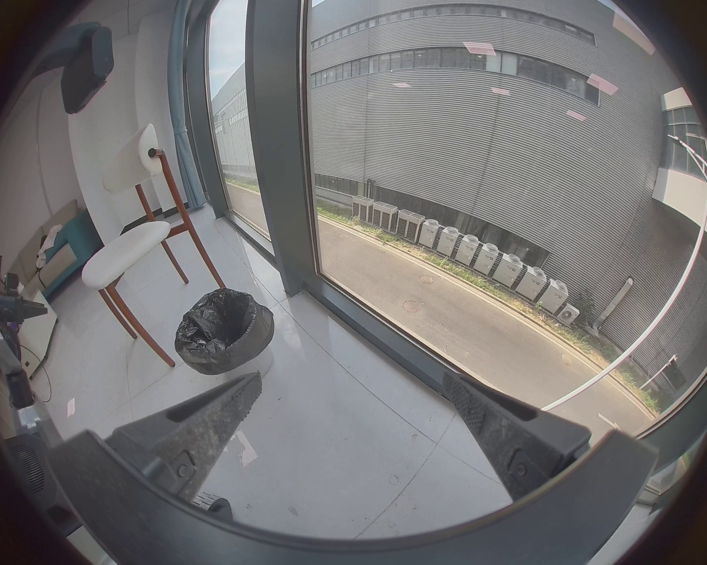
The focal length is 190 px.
Can you tell how far point (408, 347) is from the camera? (Unit: m) No need to be exact. Number only.
Answer: 0.58
Say whether point (386, 432) sits closer to the lens than point (230, 196) does. Answer yes or no.
Answer: yes
From the camera, how far is point (197, 182)? (Unit: m) No need to be exact. Number only.
Answer: 1.64
Which is farther from the spot the photo was taken from, point (373, 215) or point (372, 299)?
Answer: point (372, 299)
Point (337, 121) — depth? (Unit: m) No need to be exact. Number only.
Answer: 0.42
How far off is point (386, 432) from point (230, 196)? (Unit: m) No need to be exact. Number only.
Answer: 1.89
